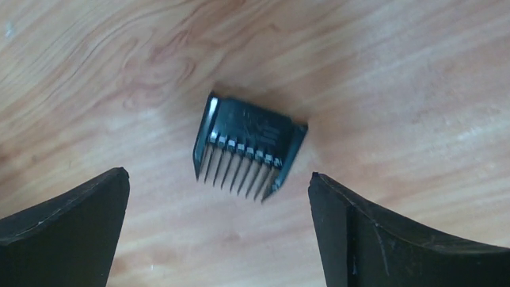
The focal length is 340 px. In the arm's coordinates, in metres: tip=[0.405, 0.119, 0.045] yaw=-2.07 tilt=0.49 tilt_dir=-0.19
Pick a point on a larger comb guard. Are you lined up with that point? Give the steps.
Larger comb guard: pixel (254, 137)
Going straight down, the gripper lands at: (226, 154)
Gap right in the picture ≈ 0.014 m
Gap up in the picture ≈ 0.011 m
Picture right, in the arm's axes = (cos(yaw), sin(yaw)) = (cos(-2.07), sin(-2.07)) = (-0.479, -0.878)
Picture up, in the arm's axes = (-sin(yaw), cos(yaw)) = (0.878, -0.479)
Move = gap right × picture right + gap up × picture up = 0.014 × (-0.479, -0.878) + 0.011 × (0.878, -0.479) = (0.003, -0.018) m
Goal = tip + move = (0.405, 0.119) + (0.003, -0.018) = (0.408, 0.101) m
Length of the move = √(0.003² + (-0.018)²) = 0.018 m
Lined up (within 0.02 m)? 0.018 < 0.02, so yes
